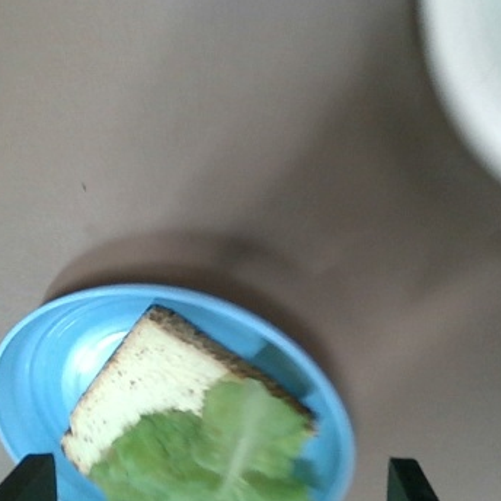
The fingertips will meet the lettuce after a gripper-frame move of two centimetres left, seven centimetres down and thirteen centimetres forward.
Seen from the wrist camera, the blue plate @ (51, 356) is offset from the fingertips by ten centimetres left.
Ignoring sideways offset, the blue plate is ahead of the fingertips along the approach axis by fifteen centimetres.
